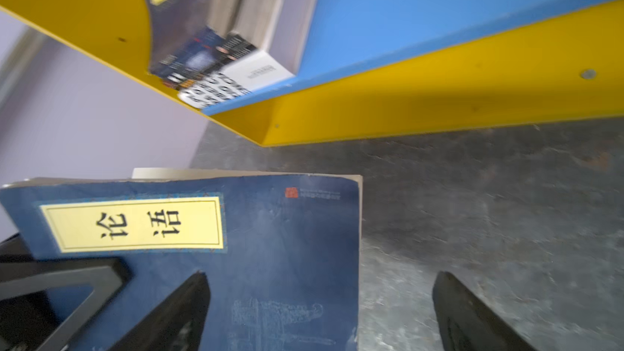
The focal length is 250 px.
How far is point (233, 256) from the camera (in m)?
0.139
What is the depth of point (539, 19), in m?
0.147
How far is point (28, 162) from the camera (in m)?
0.534
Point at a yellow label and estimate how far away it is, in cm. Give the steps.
Pixel: (149, 222)
Opposite edges: (49, 226), (221, 222)
Size in the image = sqrt((221 - 49)^2 + (226 - 222)^2) = 172 px
Physical size ≈ 9.7 cm
Depth = focal length * physical size / size in the image = 250 * 9.7 / 172 = 14.1 cm
